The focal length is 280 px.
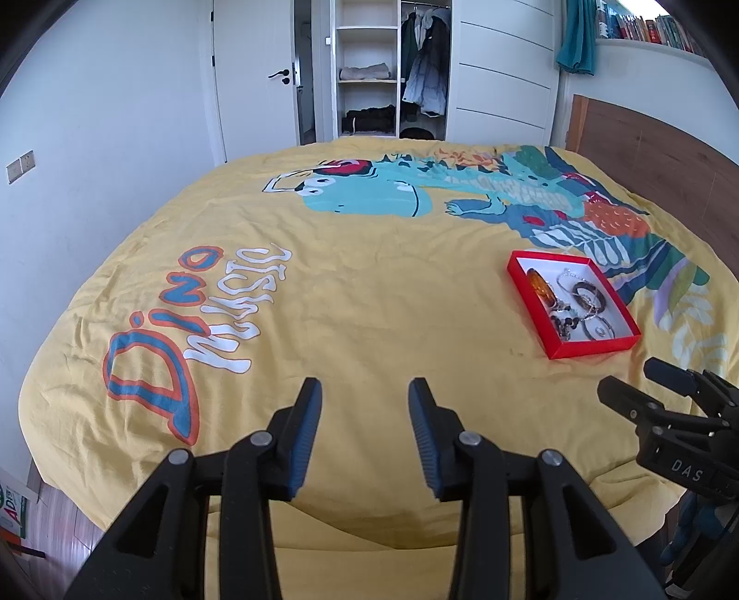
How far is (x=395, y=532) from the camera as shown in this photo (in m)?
0.192

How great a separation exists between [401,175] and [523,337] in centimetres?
63.4

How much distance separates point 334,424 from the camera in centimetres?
26.5

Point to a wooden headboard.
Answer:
(656,147)

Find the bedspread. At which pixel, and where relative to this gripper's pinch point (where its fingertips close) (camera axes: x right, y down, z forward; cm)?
(351,295), offset (-2.1, -5.8, 28.4)

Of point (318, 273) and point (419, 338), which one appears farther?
point (318, 273)

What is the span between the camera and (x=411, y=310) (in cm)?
39.0

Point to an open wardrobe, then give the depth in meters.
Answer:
(392, 78), 1.250 meters

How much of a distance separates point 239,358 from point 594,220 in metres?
0.952

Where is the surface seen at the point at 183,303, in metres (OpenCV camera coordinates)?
(-0.291, -0.013, 0.386)

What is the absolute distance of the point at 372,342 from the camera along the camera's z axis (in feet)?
1.145

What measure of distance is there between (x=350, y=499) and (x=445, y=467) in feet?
0.619

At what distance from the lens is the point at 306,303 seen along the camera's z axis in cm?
39.9

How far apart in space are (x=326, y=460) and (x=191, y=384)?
7.20 inches

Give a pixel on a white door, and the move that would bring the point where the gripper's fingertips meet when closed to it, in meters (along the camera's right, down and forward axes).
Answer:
(258,83), offset (-0.750, -1.631, 1.273)

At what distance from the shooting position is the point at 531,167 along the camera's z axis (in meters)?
0.941

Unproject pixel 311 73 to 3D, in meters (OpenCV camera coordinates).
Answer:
(-0.370, -1.633, 1.407)

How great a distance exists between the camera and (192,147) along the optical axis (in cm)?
163.4

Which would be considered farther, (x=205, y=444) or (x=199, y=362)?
(x=199, y=362)

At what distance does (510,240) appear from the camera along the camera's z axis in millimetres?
522

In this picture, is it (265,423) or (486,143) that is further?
(486,143)
